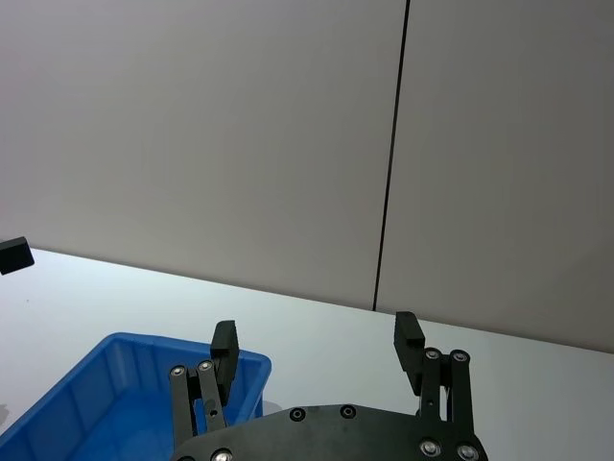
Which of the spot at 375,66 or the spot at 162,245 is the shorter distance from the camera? the spot at 375,66
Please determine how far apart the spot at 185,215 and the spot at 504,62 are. 49.6 cm
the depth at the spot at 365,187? 51.8 cm
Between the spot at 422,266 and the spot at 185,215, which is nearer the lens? the spot at 422,266
